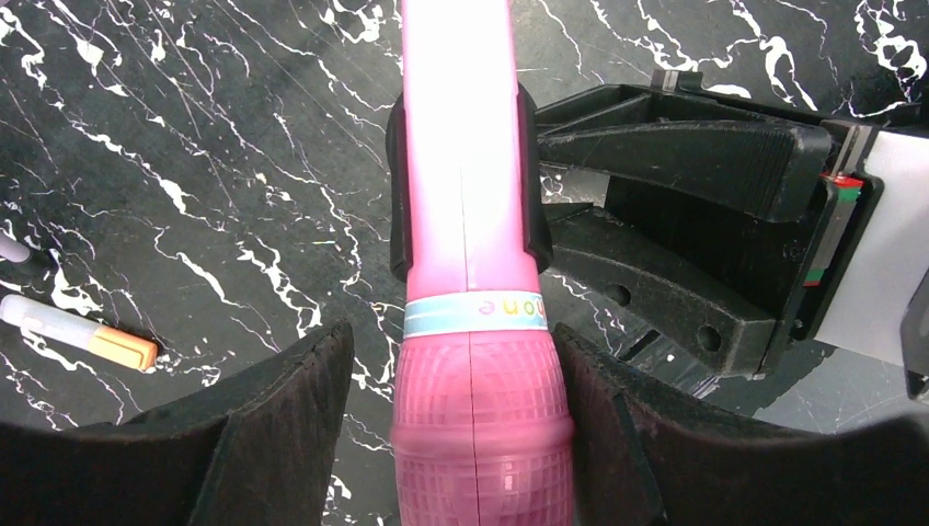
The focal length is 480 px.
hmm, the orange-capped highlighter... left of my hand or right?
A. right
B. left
B.
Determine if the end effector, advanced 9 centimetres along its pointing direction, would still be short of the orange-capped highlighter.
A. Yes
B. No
A.
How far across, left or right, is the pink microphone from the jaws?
0.8 centimetres right
